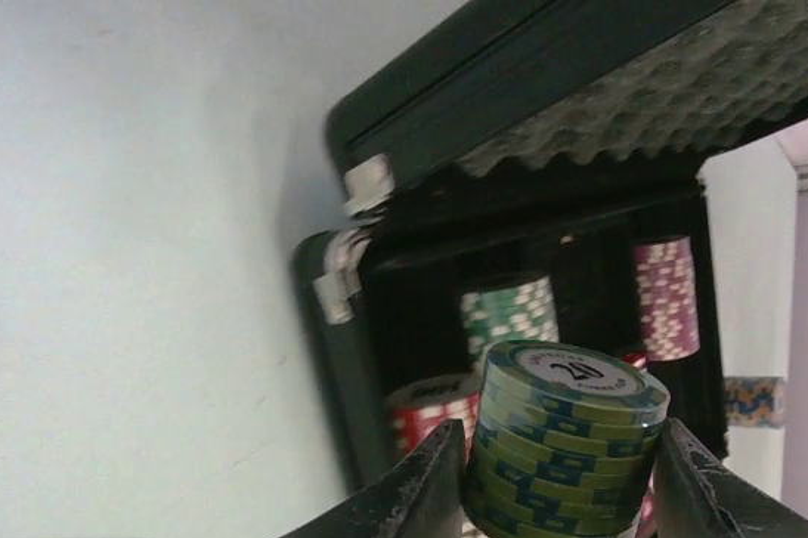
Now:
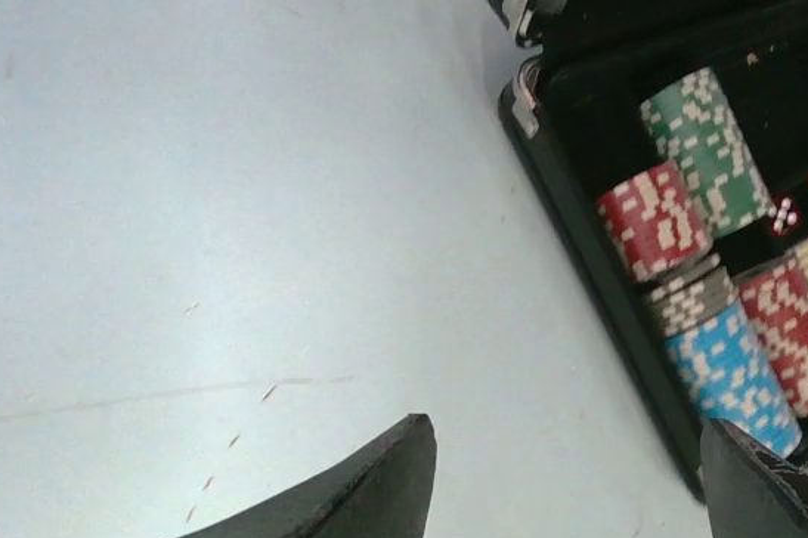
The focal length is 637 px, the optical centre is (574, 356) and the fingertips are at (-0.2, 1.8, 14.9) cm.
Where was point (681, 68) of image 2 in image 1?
[514, 260]
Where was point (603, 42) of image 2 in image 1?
[448, 225]
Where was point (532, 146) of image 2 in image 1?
[330, 330]
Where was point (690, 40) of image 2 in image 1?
[530, 235]
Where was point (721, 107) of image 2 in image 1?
[550, 323]
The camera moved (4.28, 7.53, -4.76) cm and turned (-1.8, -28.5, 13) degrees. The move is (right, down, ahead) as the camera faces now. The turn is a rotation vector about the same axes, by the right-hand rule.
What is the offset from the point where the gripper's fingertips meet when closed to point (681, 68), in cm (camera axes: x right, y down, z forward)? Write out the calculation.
In image 1: (514, 260)
Lens distortion: small
Without the rotation = (514, 260) rotated by (1.8, 28.5, -13) degrees = (818, 210)
Disparity in y = 210 - 68 = 142 px
Pixels from centre = 210 - 356 = -146 px
Depth = (focal length × move down - pixels from centre × move ahead) / disparity = (637 × 7.53 - (-146) × (-4.76)) / 142 = (4796.61 - 694.96) / 142 = 4101.65 / 142 = 28.9 cm
Right of the camera = (x - centre x) × depth / focal length = (681 - 574) × 28.9 / 637 = 4.9 cm
Down from the camera = (y - centre y) × depth / focal length = (68 - 356) × 28.9 / 637 = -13.1 cm
From the fingertips = (right, down, depth) - fingertips = (4.9, -13.1, 28.9) - (-0.2, 1.8, 14.9) = (5.1, -14.9, 14.0) cm
Between the fingers? no
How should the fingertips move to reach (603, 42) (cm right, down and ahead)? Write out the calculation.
In image 1: (448, 225)
Lens distortion: small
Without the rotation = (448, 225) rotated by (1.8, 28.5, -13) degrees = (740, 197)
Disparity in y = 197 - 42 = 155 px
Pixels from centre = 197 - 356 = -159 px
Depth = (focal length × move down - pixels from centre × move ahead) / disparity = (637 × 7.53 - (-159) × (-4.76)) / 155 = (4796.61 - 756.84) / 155 = 4039.77 / 155 = 26.1 cm
Right of the camera = (x - centre x) × depth / focal length = (603 - 574) × 26.1 / 637 = 1.2 cm
Down from the camera = (y - centre y) × depth / focal length = (42 - 356) × 26.1 / 637 = -12.9 cm
From the fingertips = (right, down, depth) - fingertips = (1.2, -12.9, 26.1) - (-0.2, 1.8, 14.9) = (1.4, -14.7, 11.2) cm
Between the fingers? no
